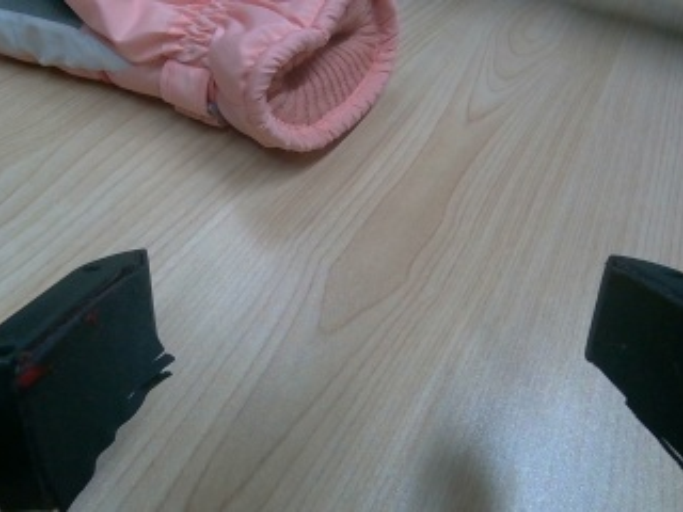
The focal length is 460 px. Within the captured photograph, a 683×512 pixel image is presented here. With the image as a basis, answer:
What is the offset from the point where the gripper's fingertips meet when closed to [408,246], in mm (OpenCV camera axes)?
(16, -11, 43)

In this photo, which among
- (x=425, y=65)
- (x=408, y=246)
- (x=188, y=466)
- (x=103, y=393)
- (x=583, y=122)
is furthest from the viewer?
(x=425, y=65)

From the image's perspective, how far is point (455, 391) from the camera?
0.125 metres

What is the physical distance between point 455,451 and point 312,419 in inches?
1.43

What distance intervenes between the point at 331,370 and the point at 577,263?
94 millimetres

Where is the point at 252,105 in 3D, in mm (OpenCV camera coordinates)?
(-29, -49, 151)

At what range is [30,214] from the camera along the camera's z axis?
0.493ft

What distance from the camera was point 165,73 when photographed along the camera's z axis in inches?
6.76

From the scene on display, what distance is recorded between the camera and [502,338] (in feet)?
0.450

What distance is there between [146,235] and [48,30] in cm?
10.5

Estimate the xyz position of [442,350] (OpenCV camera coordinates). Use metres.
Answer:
(0.029, 0.027, 0.133)

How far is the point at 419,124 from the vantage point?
203mm

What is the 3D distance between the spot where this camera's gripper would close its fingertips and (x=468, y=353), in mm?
41

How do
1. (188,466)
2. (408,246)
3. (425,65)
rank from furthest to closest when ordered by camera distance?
(425,65)
(408,246)
(188,466)

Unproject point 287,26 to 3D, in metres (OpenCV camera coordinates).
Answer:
(-0.018, -0.077, 0.154)

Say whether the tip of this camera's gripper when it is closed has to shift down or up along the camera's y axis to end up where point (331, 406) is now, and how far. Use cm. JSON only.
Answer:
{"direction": "down", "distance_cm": 3.1}

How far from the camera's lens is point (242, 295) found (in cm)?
13.8

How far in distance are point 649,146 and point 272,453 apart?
0.207 m

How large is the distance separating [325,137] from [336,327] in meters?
0.080

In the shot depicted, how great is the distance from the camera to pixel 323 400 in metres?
0.120

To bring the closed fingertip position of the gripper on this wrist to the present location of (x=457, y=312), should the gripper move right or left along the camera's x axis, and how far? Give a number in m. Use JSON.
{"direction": "right", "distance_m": 0.029}

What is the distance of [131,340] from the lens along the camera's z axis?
3.10 inches

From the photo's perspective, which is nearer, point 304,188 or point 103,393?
point 103,393

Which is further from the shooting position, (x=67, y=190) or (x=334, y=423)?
(x=67, y=190)

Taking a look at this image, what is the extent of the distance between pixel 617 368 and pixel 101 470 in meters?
0.111

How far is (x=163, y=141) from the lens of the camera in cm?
18.0
